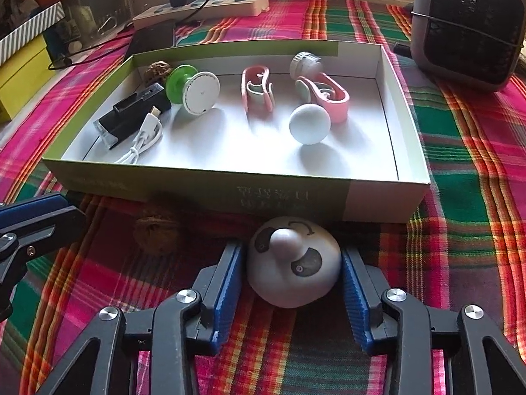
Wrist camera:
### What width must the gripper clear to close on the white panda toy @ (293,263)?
3.9 cm

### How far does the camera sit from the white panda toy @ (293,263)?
10.4 cm

